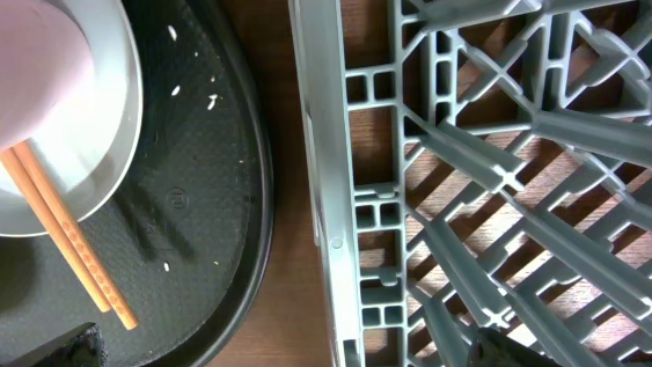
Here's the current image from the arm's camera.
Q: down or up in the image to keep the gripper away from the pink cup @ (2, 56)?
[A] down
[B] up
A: A
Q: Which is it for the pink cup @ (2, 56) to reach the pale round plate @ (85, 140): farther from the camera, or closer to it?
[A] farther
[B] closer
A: A
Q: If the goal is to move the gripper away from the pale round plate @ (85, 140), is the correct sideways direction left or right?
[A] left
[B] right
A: B
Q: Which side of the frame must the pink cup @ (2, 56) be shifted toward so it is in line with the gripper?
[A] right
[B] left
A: A
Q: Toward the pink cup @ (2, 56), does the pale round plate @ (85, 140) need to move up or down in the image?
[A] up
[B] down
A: A
